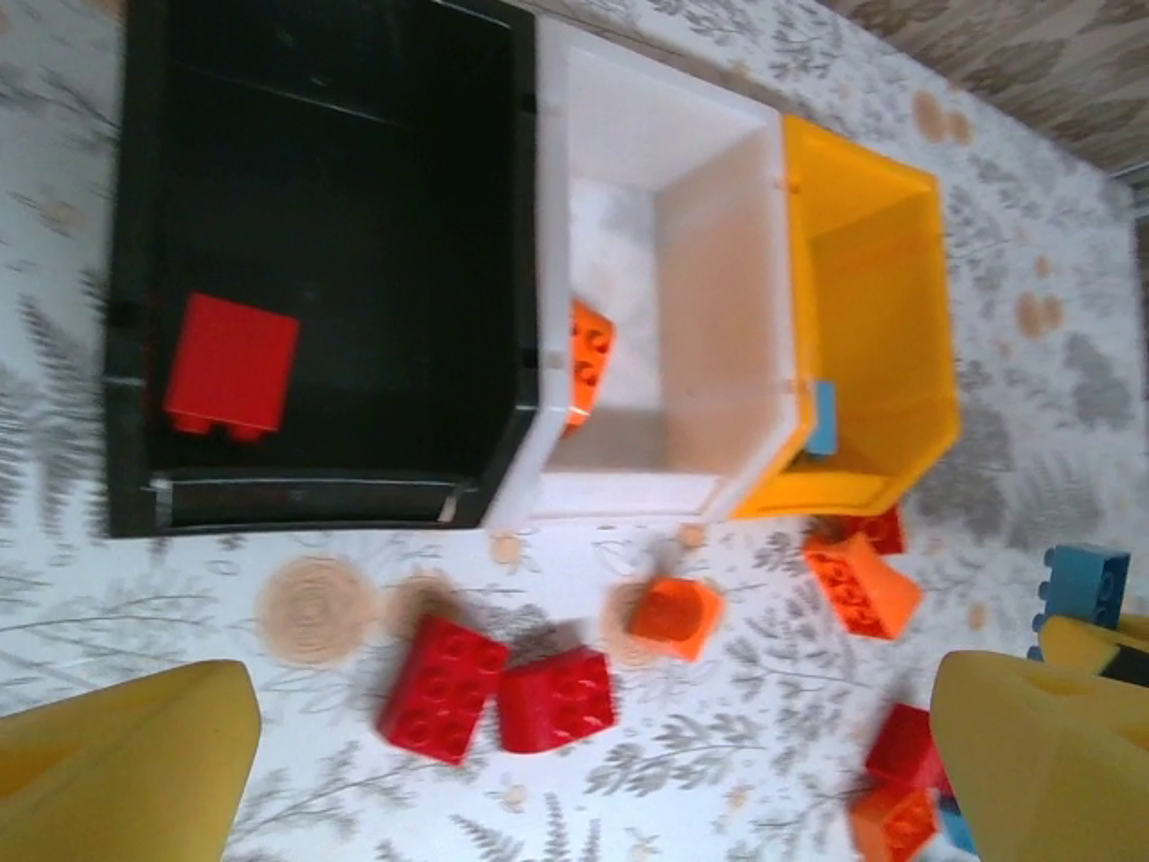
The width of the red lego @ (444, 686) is three centimetres.
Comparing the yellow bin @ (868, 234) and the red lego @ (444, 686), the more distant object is the yellow bin.
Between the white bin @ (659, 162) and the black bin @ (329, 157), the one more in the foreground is the black bin.
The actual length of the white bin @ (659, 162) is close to eighteen centimetres.
